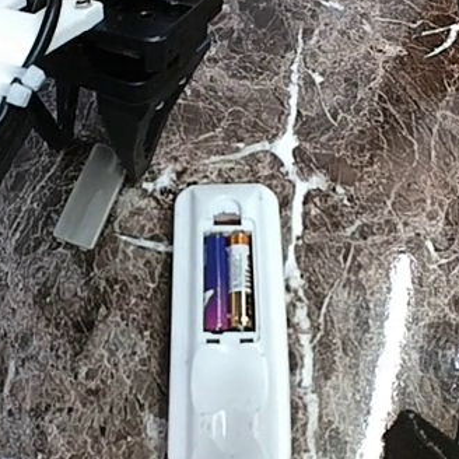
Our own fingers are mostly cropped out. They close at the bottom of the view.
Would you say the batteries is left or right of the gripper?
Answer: right
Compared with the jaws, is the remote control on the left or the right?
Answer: right
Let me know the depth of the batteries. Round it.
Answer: 0.20 metres
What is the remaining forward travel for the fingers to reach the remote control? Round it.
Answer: 0.09 metres
